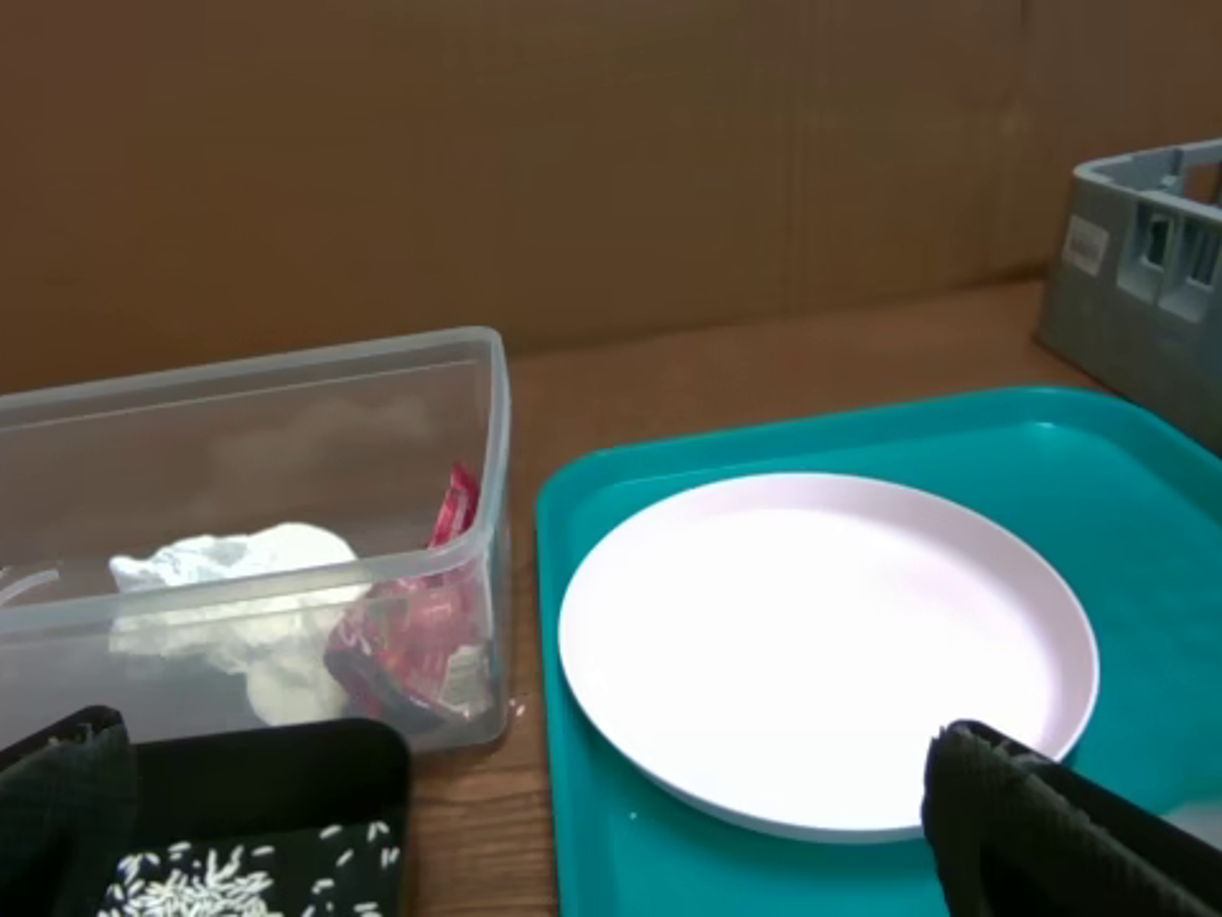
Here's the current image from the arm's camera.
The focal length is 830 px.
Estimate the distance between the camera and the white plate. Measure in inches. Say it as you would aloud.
thirteen inches
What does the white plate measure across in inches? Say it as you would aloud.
seven inches
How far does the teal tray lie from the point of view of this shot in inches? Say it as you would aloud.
twelve inches
